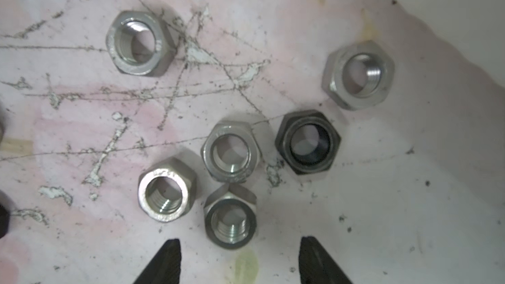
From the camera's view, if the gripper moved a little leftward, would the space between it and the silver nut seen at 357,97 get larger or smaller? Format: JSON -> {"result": "larger"}
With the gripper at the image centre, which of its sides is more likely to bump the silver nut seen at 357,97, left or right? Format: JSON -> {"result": "right"}
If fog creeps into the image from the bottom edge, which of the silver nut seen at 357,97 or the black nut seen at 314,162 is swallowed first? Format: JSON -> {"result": "the black nut"}
